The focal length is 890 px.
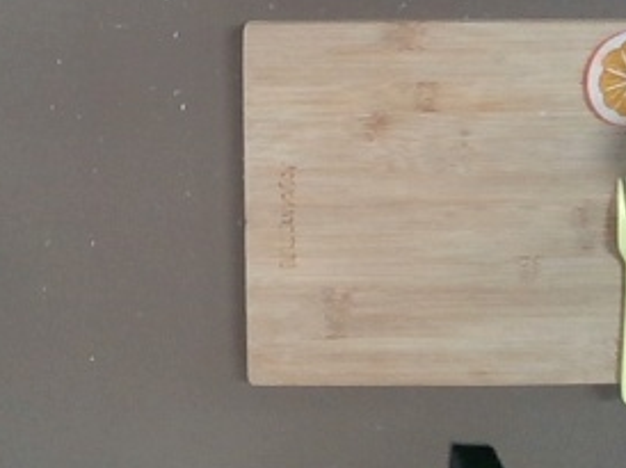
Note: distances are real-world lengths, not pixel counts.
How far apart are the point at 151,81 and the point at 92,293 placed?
14.9 cm

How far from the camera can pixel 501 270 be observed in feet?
1.89

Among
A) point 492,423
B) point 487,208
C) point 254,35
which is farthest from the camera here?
point 492,423

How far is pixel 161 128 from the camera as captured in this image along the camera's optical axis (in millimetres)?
547

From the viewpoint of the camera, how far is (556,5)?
533 mm

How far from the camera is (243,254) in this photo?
0.58m

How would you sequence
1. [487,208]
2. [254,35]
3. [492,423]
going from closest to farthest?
[254,35] → [487,208] → [492,423]

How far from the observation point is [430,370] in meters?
0.60

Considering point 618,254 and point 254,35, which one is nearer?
point 254,35

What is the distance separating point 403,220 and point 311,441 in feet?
0.57

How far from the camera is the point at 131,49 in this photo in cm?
52.9

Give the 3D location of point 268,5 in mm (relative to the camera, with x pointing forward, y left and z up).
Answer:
(524, 27, 139)

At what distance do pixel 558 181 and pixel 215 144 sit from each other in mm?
213

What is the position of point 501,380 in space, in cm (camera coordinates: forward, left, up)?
(60.2, -12.2, -9.4)

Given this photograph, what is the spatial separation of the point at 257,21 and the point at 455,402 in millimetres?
291

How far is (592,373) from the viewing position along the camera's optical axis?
60.2cm

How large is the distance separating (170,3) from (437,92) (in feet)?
0.56

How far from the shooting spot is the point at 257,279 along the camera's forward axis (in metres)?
0.57

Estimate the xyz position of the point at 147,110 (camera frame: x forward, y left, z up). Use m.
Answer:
(0.542, 0.104, 0.077)

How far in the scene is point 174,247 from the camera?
22.60 inches

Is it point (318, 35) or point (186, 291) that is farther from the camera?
point (186, 291)
